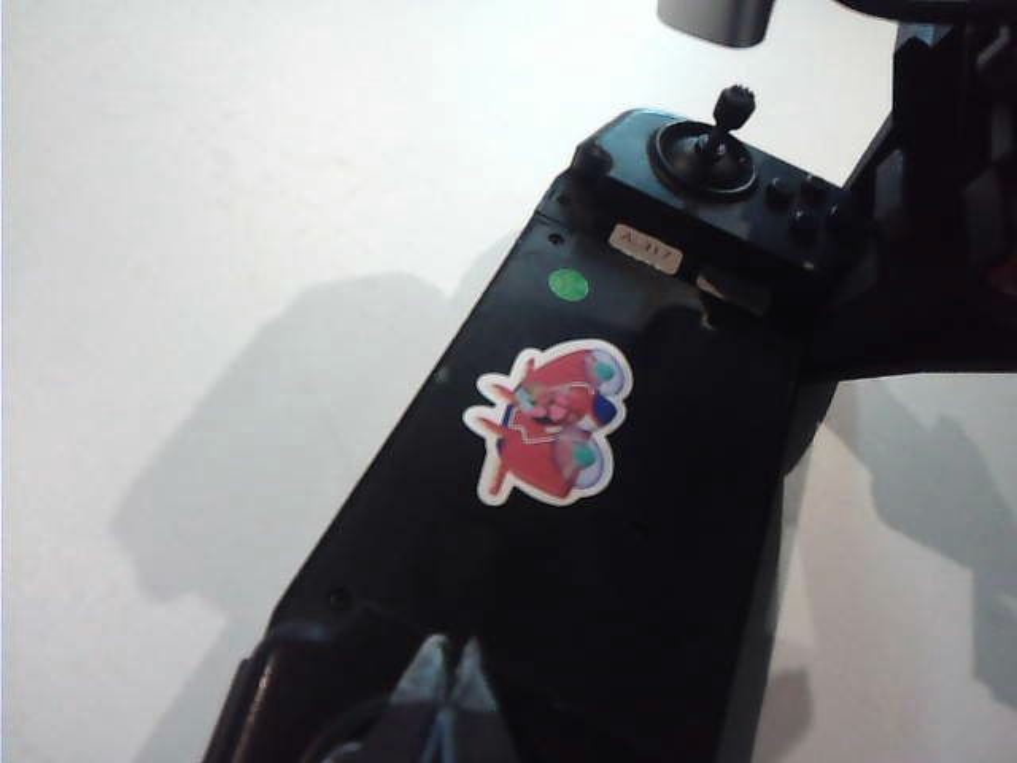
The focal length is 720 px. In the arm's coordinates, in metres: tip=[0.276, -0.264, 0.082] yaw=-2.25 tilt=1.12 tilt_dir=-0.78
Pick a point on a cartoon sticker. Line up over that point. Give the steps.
Cartoon sticker: pixel (552, 417)
Going straight down, the gripper lands at: (407, 742)
Offset right in the image ≈ 0.022 m
Offset up in the image ≈ 0.062 m
Image right, in the arm's axes = (cos(yaw), sin(yaw)) = (cos(-2.25), sin(-2.25)) = (-0.628, -0.778)
Image up, in the arm's axes = (-sin(yaw), cos(yaw)) = (0.778, -0.628)
Move = offset right * image right + offset up * image up = 0.022 * (-0.628, -0.778) + 0.062 * (0.778, -0.628) = (0.034, -0.056) m
Target = tip + move = (0.276, -0.264) + (0.034, -0.056) = (0.310, -0.320) m
Length of the move = sqrt(0.034^2 + (-0.056)^2) = 0.066 m
Lined up before the move (within 0.02 m)? 0.066 >= 0.02, so no
